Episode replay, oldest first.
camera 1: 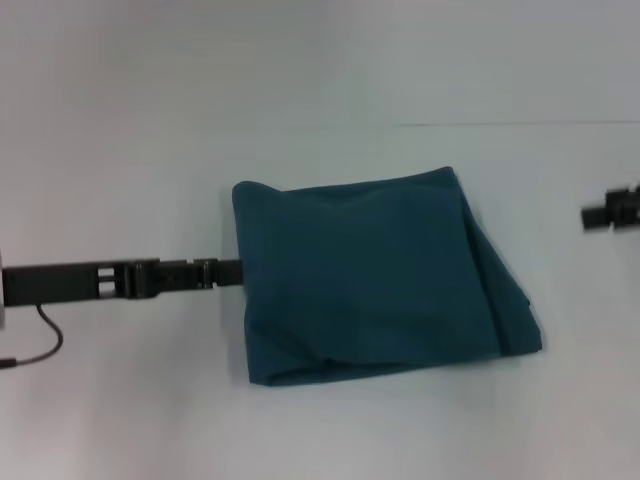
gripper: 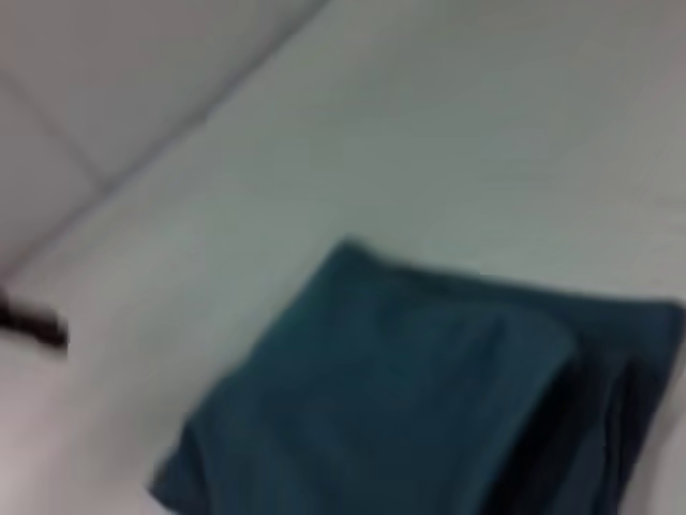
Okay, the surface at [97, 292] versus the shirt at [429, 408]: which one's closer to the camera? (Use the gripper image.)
the shirt at [429, 408]
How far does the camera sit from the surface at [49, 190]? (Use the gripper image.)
roughly 865 mm
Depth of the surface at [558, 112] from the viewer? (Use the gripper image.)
roughly 590 mm
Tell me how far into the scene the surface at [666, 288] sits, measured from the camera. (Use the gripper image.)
roughly 408 mm
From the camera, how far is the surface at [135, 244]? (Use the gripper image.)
roughly 791 mm
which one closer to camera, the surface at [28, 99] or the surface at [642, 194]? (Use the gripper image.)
the surface at [642, 194]
